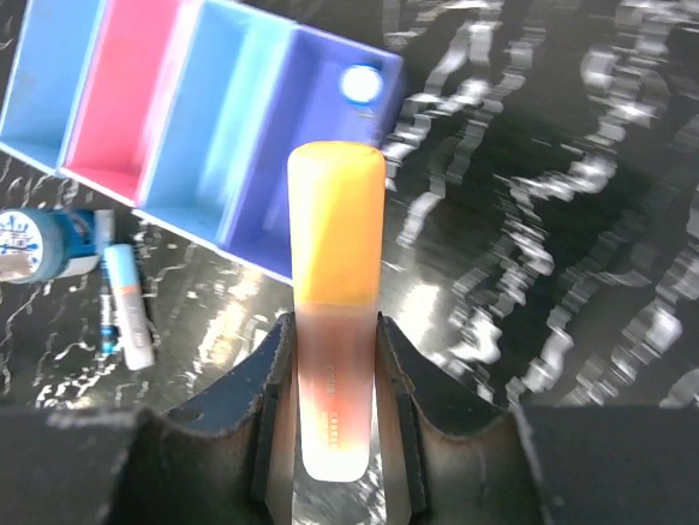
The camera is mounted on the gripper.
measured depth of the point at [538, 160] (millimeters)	351
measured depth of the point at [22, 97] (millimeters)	384
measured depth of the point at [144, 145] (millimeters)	426
